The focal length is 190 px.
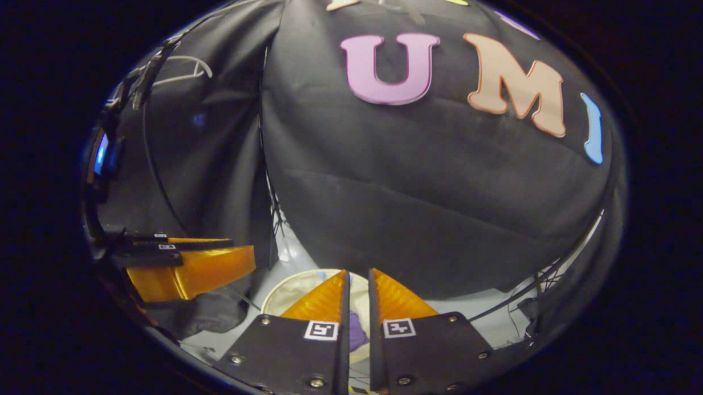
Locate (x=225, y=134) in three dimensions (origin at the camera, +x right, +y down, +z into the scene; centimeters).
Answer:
(-42.9, -24.4, 47.3)

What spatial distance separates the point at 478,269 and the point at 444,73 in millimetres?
772

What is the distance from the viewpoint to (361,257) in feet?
2.35

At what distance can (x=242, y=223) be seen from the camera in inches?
24.84

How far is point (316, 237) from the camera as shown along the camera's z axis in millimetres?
754

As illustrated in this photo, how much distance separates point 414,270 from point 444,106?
2.199 ft

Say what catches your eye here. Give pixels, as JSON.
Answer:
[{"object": "hamper", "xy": [280, 291]}, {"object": "bare white hanger", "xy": [183, 69]}, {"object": "garment", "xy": [357, 334]}]

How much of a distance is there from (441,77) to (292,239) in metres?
0.98

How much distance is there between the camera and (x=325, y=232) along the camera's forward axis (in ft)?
2.36

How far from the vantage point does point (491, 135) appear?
342mm

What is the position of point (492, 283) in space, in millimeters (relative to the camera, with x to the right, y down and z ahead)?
(644, 447, 551)

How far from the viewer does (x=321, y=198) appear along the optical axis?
0.64 meters

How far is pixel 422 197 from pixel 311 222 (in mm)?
445

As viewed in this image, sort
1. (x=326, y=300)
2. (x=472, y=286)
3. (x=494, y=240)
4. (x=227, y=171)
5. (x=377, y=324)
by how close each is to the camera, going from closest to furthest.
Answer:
1. (x=377, y=324)
2. (x=326, y=300)
3. (x=494, y=240)
4. (x=227, y=171)
5. (x=472, y=286)

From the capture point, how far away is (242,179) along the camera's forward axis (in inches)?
23.19

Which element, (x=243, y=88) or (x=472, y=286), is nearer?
(x=243, y=88)

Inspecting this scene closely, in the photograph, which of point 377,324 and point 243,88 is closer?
point 377,324

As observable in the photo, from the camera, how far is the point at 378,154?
0.51m
